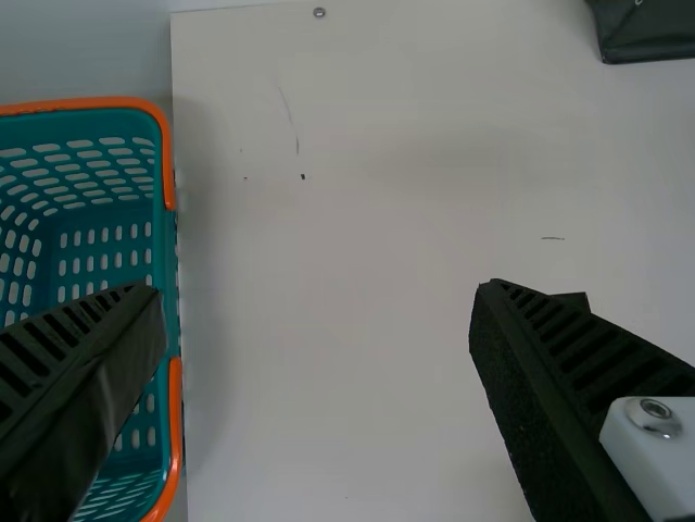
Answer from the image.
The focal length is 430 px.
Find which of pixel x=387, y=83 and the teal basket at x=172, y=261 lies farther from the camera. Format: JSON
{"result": "pixel x=387, y=83"}

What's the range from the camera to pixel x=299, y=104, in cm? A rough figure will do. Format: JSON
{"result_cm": 46}

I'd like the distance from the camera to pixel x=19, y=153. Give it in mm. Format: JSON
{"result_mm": 437}

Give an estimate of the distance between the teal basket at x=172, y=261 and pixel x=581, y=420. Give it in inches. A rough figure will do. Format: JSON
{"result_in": 14}

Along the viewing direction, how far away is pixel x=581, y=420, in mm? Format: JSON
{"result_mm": 70}

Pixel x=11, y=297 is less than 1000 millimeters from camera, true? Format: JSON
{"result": true}

